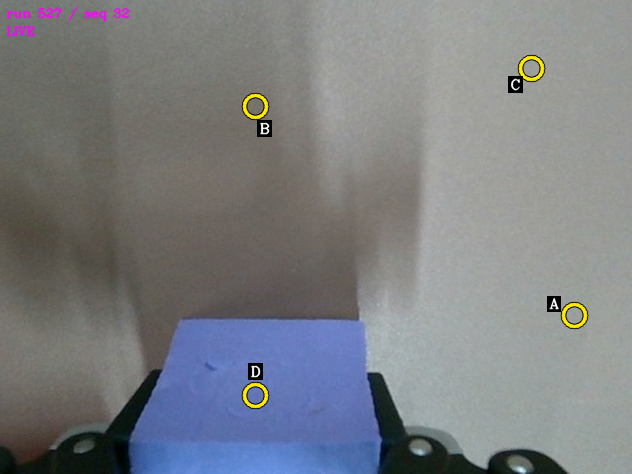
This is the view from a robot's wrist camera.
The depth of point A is 18 centimeters.
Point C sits 16 centimeters from the camera.
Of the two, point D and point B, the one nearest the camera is point D.
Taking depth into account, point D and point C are 12 centimeters apart.
